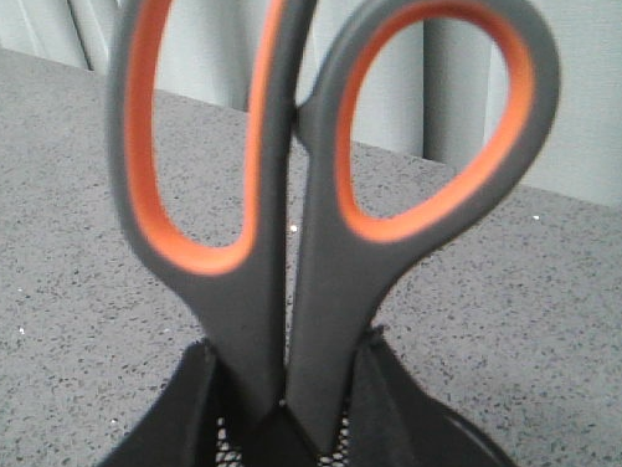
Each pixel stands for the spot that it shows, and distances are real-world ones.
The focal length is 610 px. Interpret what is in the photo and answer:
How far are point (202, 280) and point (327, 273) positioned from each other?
0.021 metres

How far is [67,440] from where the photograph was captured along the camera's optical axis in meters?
0.244

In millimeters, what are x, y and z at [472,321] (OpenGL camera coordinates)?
(73, -40, -282)

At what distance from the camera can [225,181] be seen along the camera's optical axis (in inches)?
15.44

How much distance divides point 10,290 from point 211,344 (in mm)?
257

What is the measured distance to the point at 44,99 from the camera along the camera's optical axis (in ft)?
1.696

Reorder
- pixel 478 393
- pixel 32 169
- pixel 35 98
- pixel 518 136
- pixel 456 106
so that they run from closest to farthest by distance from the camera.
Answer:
pixel 518 136
pixel 478 393
pixel 456 106
pixel 32 169
pixel 35 98

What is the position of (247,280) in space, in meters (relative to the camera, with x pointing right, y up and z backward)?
(-0.011, -0.008, -0.101)

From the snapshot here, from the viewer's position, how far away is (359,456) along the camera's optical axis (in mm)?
100

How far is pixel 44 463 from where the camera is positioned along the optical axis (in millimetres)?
237

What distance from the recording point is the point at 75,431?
0.247 metres

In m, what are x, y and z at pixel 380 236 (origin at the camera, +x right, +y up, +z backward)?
(0.011, 0.000, -0.097)

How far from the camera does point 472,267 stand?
0.310m

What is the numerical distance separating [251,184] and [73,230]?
28.9 centimetres

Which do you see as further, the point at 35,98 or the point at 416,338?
the point at 35,98

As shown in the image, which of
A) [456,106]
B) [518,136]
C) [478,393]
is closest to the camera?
[518,136]

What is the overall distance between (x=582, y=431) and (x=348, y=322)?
17.3 cm

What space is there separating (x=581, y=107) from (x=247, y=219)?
0.908 feet

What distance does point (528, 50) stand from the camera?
8.9cm

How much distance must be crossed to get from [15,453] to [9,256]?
0.452ft

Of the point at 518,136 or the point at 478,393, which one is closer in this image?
the point at 518,136

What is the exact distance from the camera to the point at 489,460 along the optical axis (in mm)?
74
